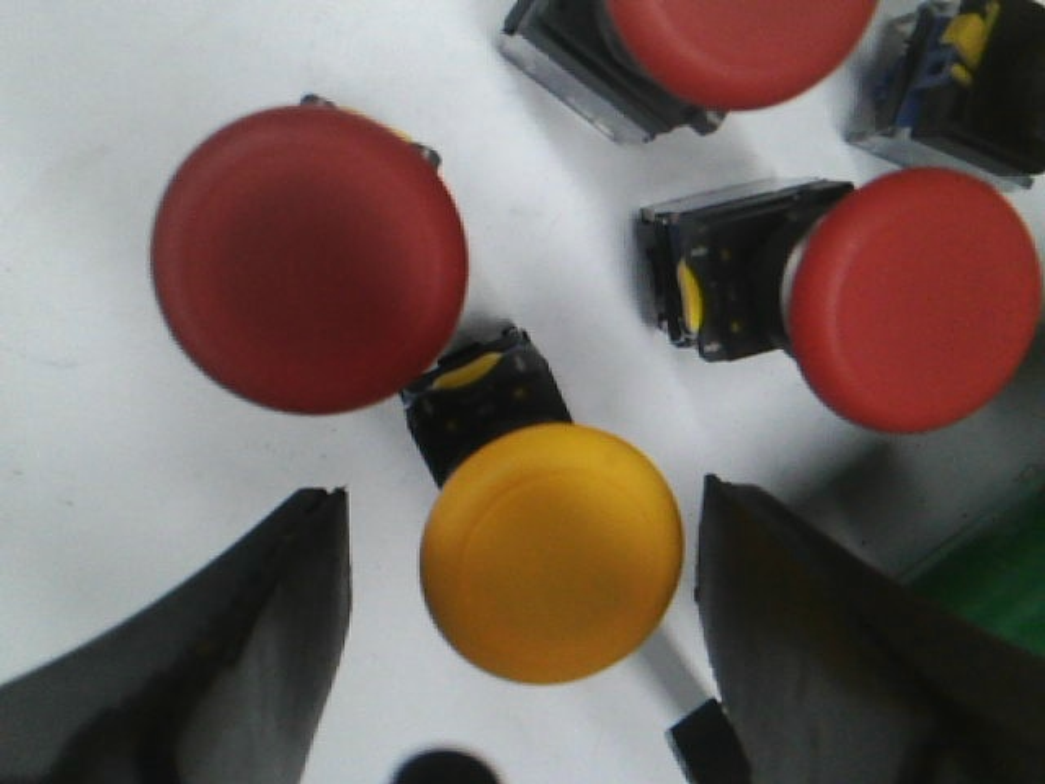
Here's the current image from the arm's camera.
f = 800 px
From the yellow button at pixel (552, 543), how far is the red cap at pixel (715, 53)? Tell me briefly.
Around 6.8 cm, point to point.
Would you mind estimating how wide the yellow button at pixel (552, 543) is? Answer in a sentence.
It's about 3.8 cm across.
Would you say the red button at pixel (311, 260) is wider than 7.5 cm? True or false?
False
